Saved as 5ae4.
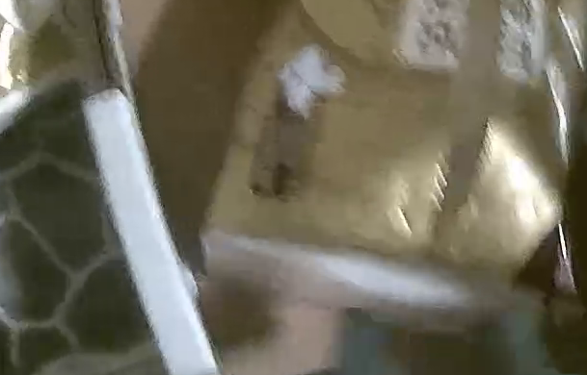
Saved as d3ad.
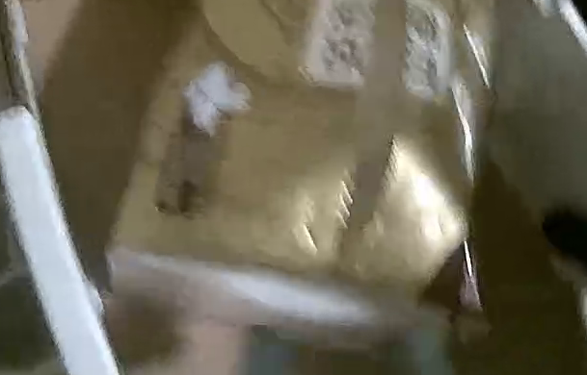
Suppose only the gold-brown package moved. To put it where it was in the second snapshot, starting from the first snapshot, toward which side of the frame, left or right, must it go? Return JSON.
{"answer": "left"}
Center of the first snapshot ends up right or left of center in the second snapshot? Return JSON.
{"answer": "left"}
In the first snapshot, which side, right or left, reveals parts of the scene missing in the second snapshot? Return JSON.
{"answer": "left"}
